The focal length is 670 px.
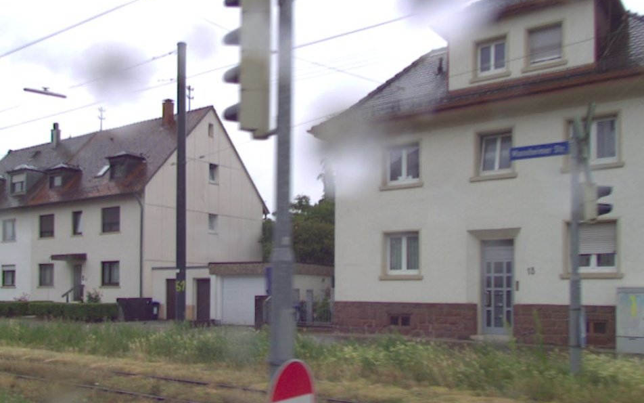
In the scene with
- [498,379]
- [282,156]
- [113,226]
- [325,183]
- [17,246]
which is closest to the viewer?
[282,156]

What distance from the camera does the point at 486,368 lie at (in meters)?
10.9

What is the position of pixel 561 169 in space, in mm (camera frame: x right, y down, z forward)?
(6385, -773, 19324)

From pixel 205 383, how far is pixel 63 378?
2.53 m

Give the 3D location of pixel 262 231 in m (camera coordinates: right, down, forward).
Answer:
(-3.62, 1.72, 40.72)

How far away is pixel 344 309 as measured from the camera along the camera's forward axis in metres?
22.5

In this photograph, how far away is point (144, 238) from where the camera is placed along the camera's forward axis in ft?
108

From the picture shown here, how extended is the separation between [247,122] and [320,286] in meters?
24.4

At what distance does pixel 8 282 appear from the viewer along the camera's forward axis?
131ft

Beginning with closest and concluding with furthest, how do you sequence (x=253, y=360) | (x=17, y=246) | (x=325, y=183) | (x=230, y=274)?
(x=253, y=360) < (x=230, y=274) < (x=17, y=246) < (x=325, y=183)

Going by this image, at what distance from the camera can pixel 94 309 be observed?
29736 mm

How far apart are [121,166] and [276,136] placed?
33.5m

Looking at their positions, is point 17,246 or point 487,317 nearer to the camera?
point 487,317

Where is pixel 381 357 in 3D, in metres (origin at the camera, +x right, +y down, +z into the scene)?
(1.03, 2.67, 11.86)

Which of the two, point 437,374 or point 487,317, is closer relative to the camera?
point 437,374

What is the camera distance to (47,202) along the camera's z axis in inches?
1457

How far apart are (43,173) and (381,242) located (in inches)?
1064

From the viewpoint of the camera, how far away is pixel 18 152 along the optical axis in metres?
47.7

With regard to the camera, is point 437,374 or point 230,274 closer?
point 437,374

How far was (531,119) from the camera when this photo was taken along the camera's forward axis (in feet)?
65.6

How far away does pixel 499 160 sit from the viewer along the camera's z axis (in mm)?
20637

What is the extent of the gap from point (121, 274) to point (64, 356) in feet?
65.9

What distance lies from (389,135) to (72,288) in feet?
72.0
